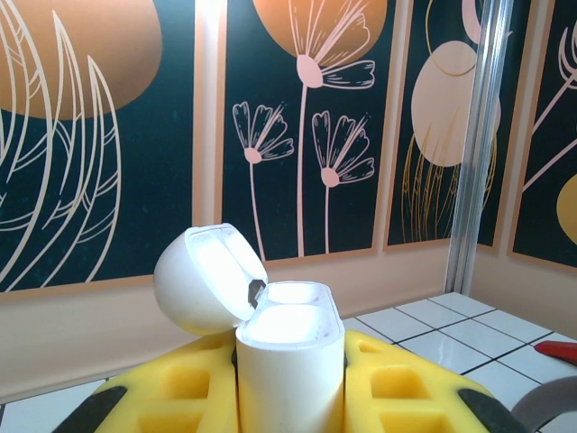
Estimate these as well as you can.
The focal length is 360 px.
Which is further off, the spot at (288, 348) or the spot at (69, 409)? the spot at (69, 409)
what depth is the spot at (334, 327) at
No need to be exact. 3 in
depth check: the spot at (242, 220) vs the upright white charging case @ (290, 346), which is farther the spot at (242, 220)
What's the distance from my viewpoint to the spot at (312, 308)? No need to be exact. 3 in
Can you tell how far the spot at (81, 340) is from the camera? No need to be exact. 18 in
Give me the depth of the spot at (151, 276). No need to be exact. 19 in
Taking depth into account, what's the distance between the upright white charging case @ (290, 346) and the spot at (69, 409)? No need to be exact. 17 in
